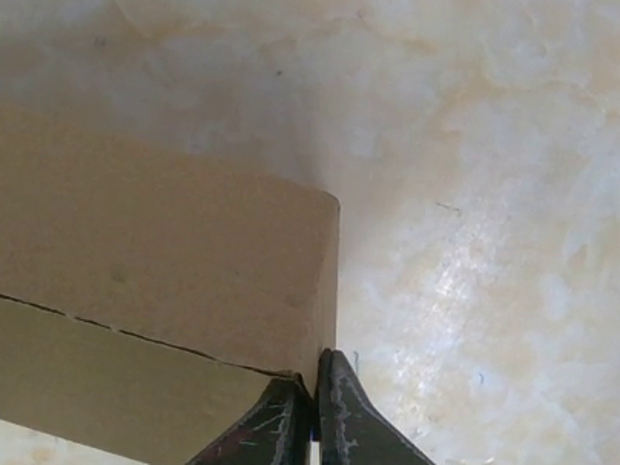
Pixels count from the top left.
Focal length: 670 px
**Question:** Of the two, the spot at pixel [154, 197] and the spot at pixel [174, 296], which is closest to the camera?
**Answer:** The spot at pixel [174, 296].

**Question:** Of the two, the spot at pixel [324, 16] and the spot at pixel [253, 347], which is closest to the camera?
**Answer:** The spot at pixel [253, 347].

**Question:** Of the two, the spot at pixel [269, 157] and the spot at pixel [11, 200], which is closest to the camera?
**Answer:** The spot at pixel [11, 200].

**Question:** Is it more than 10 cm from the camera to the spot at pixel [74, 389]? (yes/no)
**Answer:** Yes.

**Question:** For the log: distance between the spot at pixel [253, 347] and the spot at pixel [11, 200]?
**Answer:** 7.1 cm.

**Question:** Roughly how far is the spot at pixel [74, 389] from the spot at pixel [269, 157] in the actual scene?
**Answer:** 18.9 cm.

